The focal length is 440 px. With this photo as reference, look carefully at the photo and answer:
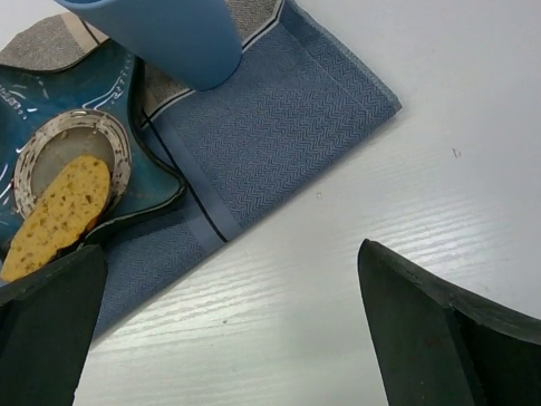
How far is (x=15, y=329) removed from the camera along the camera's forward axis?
9.2 centimetres

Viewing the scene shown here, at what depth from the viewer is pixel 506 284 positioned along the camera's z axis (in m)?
0.26

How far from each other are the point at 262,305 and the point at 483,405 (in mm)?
221

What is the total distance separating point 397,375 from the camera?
112 millimetres

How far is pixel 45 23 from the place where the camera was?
36.8cm

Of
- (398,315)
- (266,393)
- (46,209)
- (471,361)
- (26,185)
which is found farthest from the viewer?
(26,185)

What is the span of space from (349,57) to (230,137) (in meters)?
0.10

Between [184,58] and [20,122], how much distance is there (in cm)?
16.4

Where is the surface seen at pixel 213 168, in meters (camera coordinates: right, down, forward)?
(-0.040, -0.024, 0.307)

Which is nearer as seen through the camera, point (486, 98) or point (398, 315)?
point (398, 315)

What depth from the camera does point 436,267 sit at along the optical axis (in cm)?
27.0

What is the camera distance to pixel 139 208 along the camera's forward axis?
30.5cm

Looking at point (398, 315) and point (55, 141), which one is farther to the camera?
point (55, 141)

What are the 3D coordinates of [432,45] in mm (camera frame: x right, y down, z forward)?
(111, -109, 308)

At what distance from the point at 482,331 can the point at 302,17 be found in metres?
0.28

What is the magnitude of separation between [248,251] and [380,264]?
0.586ft

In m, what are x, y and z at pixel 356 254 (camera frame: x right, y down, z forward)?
(0.054, 0.033, 0.281)

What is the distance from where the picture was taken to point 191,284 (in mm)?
299

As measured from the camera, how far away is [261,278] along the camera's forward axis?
0.951 feet

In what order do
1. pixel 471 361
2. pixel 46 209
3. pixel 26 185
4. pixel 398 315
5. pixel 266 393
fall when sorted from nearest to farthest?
pixel 471 361
pixel 398 315
pixel 266 393
pixel 46 209
pixel 26 185

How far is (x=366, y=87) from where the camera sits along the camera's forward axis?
28.6 cm
